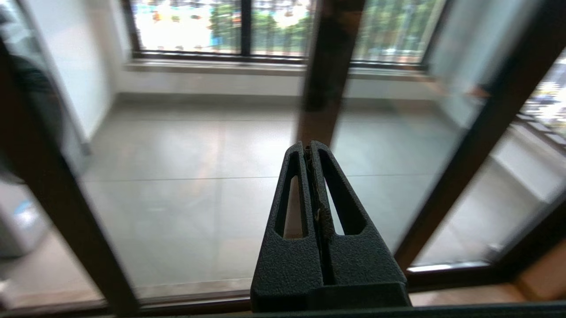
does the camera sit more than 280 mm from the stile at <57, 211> yes
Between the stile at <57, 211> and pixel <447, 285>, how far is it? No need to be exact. roughly 1364 mm
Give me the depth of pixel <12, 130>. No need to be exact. roughly 458 mm
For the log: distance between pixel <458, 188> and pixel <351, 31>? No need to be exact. roughly 516 mm
